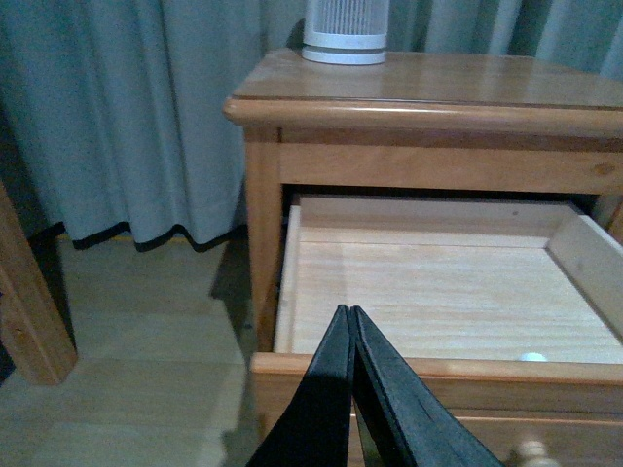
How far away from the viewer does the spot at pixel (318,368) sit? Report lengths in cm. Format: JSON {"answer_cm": 7.5}
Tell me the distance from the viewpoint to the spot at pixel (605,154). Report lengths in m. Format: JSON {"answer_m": 0.380}
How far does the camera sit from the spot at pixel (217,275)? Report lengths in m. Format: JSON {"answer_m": 0.948}
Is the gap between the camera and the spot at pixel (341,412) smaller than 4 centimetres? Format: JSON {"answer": false}
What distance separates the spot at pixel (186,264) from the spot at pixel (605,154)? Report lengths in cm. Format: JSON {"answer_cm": 87.4}
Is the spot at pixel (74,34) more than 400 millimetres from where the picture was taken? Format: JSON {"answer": true}
